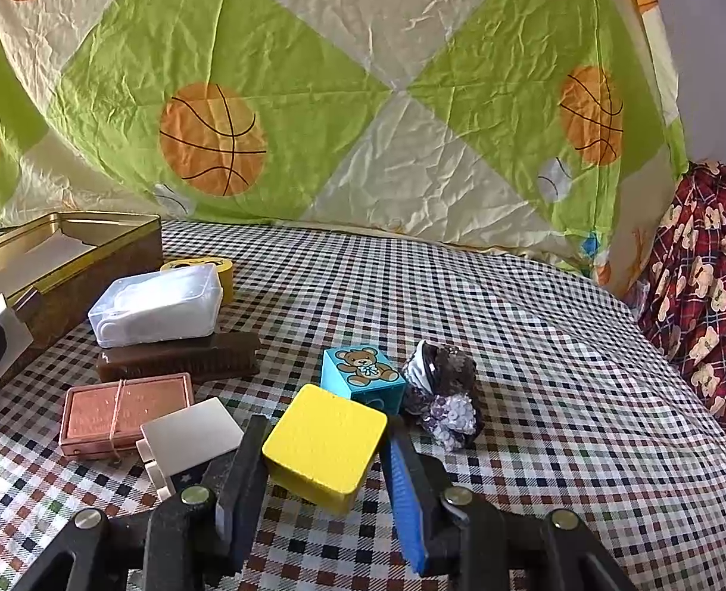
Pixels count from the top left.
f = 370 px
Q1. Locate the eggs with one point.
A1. no eggs in view

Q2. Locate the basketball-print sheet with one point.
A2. (320, 99)

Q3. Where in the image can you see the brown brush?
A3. (183, 359)

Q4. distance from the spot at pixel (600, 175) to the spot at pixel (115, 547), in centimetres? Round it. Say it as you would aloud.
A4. sixty-four centimetres

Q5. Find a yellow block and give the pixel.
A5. (323, 445)

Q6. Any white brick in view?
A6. yes

